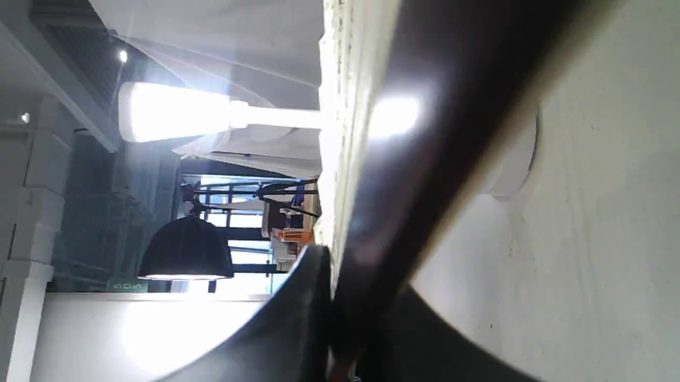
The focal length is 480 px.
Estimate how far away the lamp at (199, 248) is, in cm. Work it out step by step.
Actual size ≈ 68.4 cm
Opposite edges: (147, 248), (228, 248)
Size in pixels = 228 − 147 = 81 px
Distance = focal length × actual size / size in pixels = 480 × 68.4 / 81 = 405.3 cm
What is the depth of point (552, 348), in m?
0.460
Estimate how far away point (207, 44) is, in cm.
207.4
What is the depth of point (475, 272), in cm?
64.6
